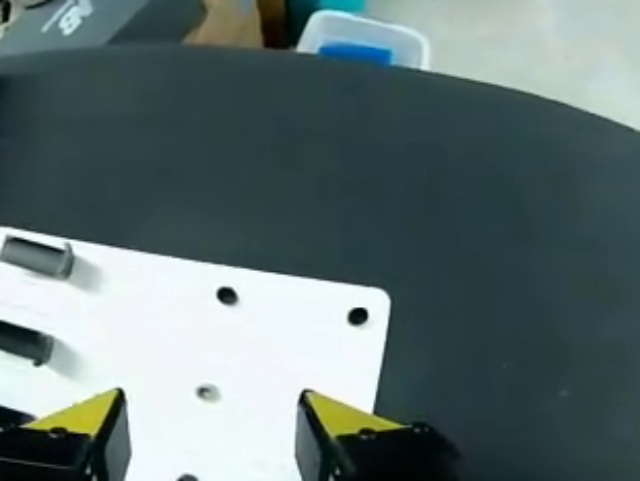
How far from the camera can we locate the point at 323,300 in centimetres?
26.7

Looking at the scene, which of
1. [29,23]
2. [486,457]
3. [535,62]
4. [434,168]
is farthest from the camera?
[535,62]

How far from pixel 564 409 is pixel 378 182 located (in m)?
0.213

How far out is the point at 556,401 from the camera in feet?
0.856

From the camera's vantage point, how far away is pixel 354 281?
280 millimetres

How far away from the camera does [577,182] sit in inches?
12.16

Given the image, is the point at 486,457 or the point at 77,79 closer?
the point at 486,457

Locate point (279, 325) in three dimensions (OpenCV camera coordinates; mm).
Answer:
(-24, 52, 262)

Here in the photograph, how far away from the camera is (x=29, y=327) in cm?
25.1

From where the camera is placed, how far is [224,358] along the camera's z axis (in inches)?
10.00

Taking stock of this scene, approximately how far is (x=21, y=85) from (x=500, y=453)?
503mm

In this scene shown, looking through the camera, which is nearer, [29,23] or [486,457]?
[486,457]

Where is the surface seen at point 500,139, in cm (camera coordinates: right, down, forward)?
(14.5, -7.6, 31.6)

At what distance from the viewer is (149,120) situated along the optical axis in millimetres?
311

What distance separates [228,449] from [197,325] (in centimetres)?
8.0

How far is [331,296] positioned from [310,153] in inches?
4.06

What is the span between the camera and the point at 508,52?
4.288ft

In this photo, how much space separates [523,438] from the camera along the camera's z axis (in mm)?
253

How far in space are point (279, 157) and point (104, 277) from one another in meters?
0.148

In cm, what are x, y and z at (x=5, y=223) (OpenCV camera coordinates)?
(-24.9, -1.3, 28.2)

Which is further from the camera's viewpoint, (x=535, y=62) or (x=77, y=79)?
(x=535, y=62)

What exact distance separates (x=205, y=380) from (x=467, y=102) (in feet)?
0.923

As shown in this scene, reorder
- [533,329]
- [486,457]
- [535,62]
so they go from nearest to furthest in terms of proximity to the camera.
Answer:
[486,457]
[533,329]
[535,62]
